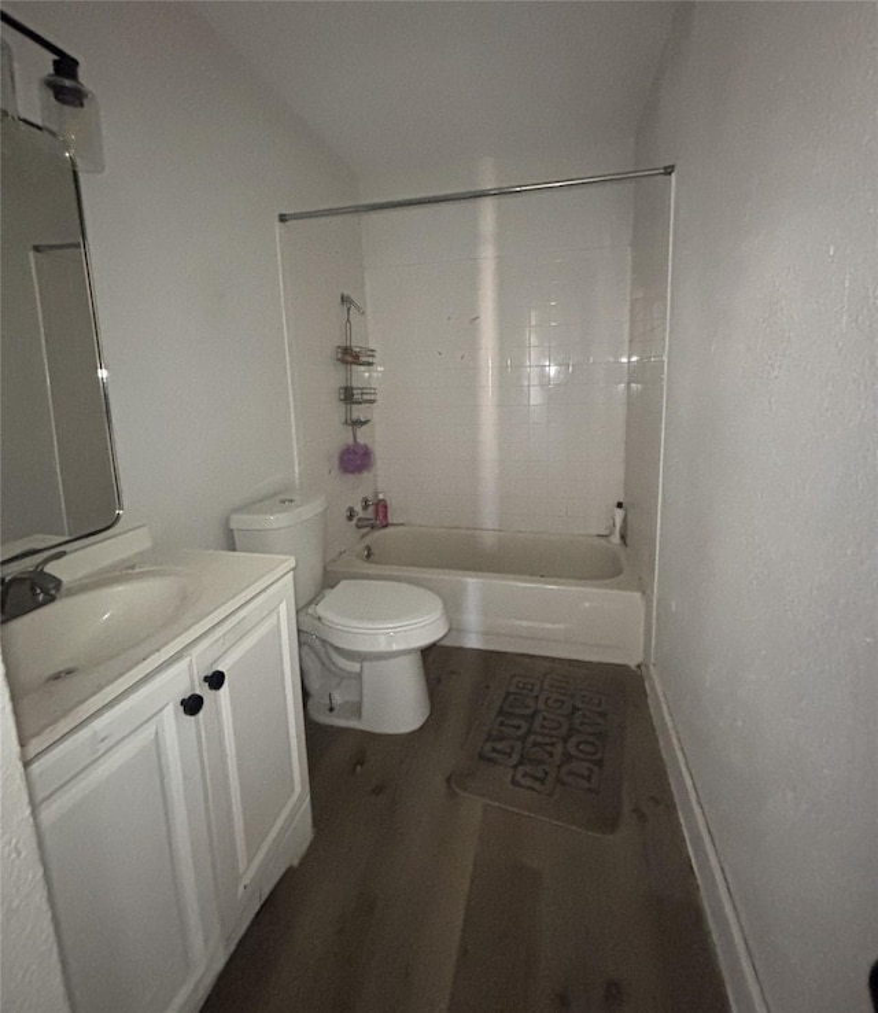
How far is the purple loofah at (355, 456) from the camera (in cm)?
281.6
